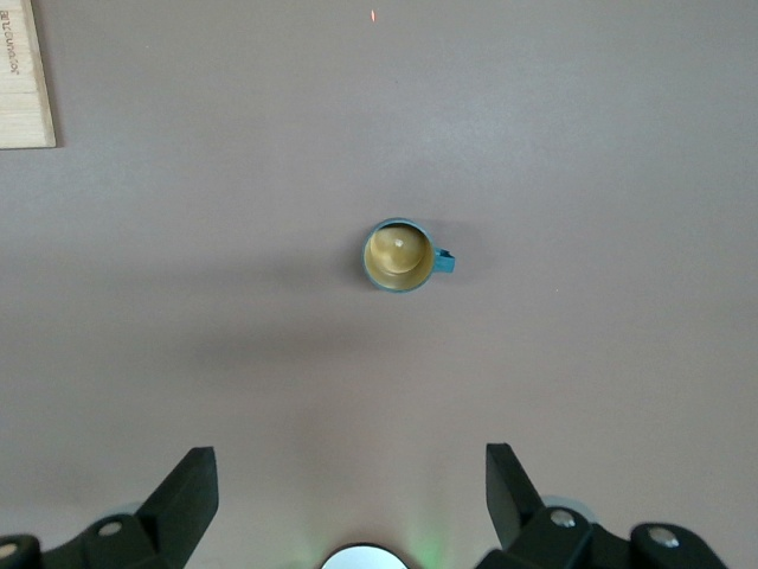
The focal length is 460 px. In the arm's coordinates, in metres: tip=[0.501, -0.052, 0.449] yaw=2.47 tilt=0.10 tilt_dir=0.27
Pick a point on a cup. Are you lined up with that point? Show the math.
Cup: at (400, 255)
Going straight down, the gripper lands at: (389, 265)
Error right in the image ≈ 0.014 m
Error up in the image ≈ 0.013 m
Image right, in the arm's axes = (cos(yaw), sin(yaw)) = (cos(2.47), sin(2.47)) = (-0.783, 0.622)
Image up, in the arm's axes = (-sin(yaw), cos(yaw)) = (-0.622, -0.783)
Move = error right × image right + error up × image up = 0.014 × (-0.783, 0.622) + 0.013 × (-0.622, -0.783) = (-0.019, -0.001) m
Target = tip + move = (0.501, -0.052) + (-0.019, -0.001) = (0.482, -0.053) m
Length of the move = √((-0.019)² + (-0.001)²) = 0.019 m
Lined up (within 0.02 m)? 0.019 < 0.02, so yes
